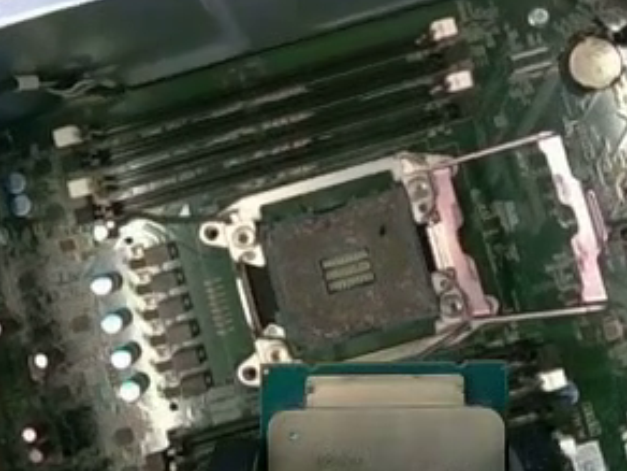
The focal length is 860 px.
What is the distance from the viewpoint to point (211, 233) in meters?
0.33

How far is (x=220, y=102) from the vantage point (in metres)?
0.33

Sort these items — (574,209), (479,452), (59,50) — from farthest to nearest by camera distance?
(574,209) > (59,50) > (479,452)

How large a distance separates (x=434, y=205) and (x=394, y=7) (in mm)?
77

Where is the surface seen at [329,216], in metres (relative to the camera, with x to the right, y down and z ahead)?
(0.006, -0.008, 0.329)

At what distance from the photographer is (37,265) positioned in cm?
33.7

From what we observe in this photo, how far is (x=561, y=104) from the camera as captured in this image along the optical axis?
326 millimetres

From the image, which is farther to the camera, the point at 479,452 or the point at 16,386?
the point at 16,386

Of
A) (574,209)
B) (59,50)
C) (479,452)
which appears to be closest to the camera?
(479,452)

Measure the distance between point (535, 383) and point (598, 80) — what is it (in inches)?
4.59

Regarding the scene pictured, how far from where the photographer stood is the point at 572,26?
0.33 meters

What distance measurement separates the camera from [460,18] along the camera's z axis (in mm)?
327

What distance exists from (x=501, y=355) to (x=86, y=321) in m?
0.16

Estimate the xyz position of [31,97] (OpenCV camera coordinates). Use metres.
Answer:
(-0.104, -0.051, 0.311)

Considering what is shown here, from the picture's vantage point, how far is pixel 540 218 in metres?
0.33

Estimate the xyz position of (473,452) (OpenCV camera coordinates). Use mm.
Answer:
(29, 39, 157)

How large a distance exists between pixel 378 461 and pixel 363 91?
0.637 ft

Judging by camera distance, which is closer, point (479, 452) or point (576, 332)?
point (479, 452)

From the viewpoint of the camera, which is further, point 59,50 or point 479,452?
point 59,50

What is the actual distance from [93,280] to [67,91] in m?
0.07

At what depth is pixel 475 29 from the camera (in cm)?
32.6

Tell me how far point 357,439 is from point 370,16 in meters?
0.20

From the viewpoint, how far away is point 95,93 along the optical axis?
0.33 metres
